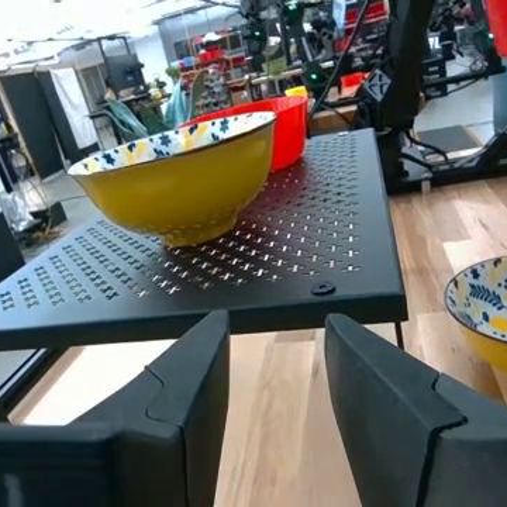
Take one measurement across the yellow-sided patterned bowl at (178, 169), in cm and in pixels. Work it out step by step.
Actual span: about 9.5 cm
Edges: (102, 211), (270, 160)
Span in the image = sqrt((270 - 102)^2 + (211 - 160)^2) = 176 px
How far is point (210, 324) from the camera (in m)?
0.097
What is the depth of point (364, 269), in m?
0.187
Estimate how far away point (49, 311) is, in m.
0.221
